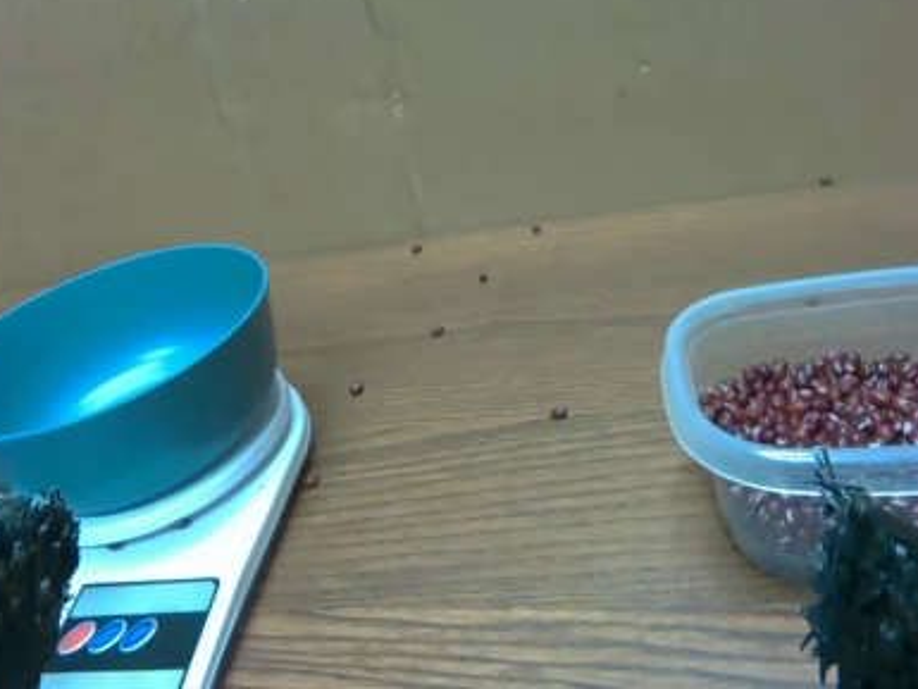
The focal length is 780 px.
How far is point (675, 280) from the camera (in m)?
0.505
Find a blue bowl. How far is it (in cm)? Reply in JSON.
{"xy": [60, 392], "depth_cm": 42.8}
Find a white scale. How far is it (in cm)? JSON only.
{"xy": [170, 554], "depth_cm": 34.1}
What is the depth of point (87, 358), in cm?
44.2
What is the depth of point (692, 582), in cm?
29.8
